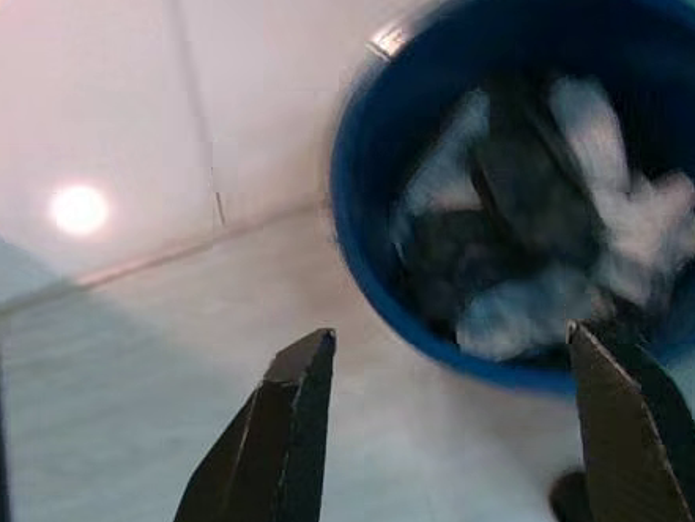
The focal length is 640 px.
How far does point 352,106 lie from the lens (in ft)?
1.617

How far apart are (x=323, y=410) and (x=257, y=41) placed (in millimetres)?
802

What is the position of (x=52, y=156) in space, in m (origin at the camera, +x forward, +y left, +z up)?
(0.868, 0.388, 0.137)

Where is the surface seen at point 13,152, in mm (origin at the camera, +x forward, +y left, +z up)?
(885, 448, 146)

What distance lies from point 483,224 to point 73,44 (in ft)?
2.241

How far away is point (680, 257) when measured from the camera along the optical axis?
47.4 cm

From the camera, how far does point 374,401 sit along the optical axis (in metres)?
0.670

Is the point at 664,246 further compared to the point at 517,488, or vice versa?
the point at 517,488

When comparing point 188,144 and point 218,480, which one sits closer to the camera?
point 218,480

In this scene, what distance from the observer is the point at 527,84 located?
1.753ft

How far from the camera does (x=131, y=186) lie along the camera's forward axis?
828 mm

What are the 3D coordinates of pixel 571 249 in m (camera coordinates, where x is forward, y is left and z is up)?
(0.476, -0.166, 0.008)

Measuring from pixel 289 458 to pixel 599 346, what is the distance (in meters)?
0.052

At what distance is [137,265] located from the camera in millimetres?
798

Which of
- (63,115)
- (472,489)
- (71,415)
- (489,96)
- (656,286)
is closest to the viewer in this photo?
(656,286)

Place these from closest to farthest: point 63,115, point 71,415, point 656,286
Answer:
point 656,286 < point 71,415 < point 63,115

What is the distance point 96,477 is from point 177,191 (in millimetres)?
345

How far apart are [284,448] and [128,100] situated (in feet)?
2.827

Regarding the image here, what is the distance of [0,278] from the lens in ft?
2.783

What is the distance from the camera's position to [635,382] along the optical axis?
0.085 meters

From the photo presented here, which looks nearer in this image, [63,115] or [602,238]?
[602,238]

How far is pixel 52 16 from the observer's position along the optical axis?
924mm

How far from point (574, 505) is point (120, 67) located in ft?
2.493
